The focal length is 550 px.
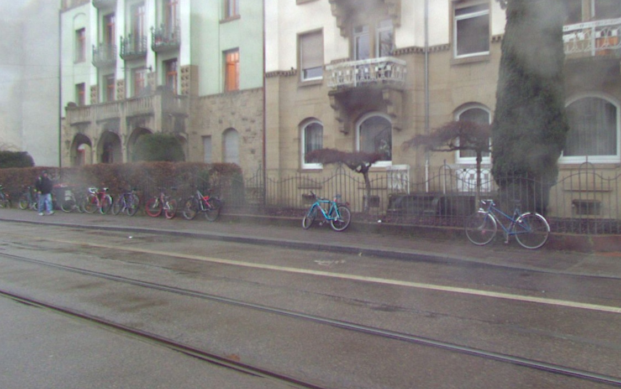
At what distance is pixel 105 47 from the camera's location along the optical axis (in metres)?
33.9

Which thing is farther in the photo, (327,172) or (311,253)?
(327,172)

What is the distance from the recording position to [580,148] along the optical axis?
15.8m

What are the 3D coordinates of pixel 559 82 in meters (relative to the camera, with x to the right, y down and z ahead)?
(5.25, -2.29, 11.07)

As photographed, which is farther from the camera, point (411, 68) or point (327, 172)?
point (327, 172)

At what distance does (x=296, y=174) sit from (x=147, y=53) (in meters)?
12.4

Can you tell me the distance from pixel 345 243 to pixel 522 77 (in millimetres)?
5161

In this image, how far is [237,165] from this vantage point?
26405 millimetres

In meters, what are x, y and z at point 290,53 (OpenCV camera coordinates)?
(-0.85, -5.93, 23.78)

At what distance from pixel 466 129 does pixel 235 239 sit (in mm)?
6132

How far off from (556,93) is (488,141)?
9.38 ft

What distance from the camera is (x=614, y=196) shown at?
577 inches

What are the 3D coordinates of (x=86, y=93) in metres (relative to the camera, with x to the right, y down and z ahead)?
(-13.97, -6.20, 35.88)

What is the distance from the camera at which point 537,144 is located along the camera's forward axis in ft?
36.3

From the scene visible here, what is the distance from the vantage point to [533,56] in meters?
11.1

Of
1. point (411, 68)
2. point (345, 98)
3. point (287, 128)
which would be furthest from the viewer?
point (287, 128)

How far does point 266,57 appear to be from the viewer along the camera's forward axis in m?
24.3

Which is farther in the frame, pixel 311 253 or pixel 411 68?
pixel 411 68

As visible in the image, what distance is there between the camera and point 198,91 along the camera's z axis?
91.8ft

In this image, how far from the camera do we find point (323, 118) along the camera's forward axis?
886 inches

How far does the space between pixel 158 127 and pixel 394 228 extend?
1715 cm

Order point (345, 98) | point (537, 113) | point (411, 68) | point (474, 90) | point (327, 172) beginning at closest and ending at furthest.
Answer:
1. point (537, 113)
2. point (474, 90)
3. point (411, 68)
4. point (345, 98)
5. point (327, 172)

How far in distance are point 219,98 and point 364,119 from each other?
8.99 metres
